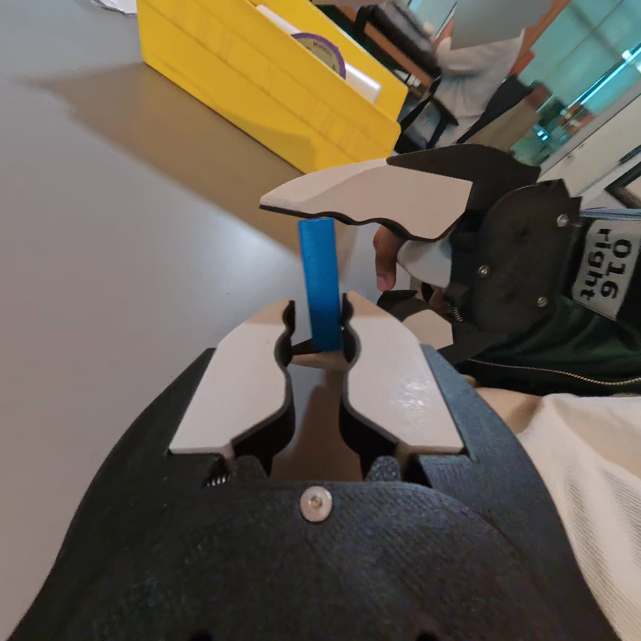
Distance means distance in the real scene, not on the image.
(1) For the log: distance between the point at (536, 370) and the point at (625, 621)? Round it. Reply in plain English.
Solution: Straight-line distance, the point at (536, 370) to the point at (625, 621): 21 centimeters.
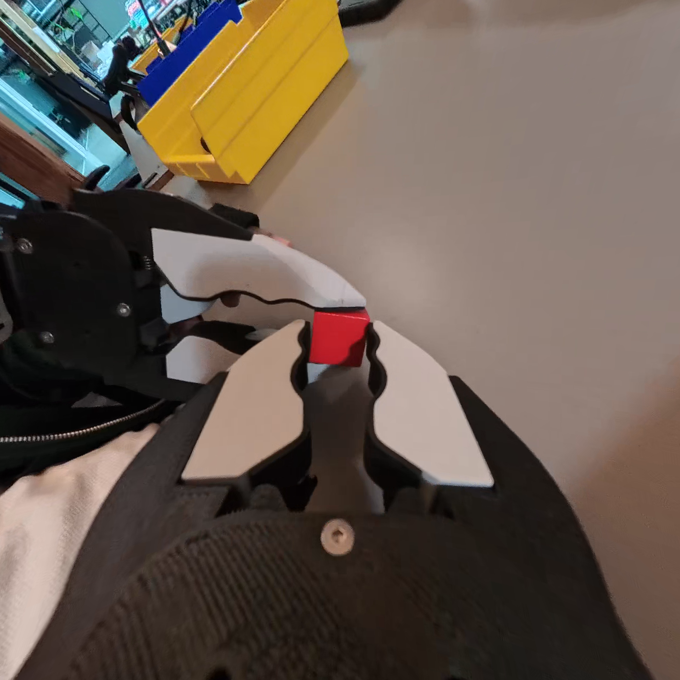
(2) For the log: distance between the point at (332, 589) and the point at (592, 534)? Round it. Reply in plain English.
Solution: Straight-line distance, the point at (332, 589) to the point at (592, 534): 13 centimeters.
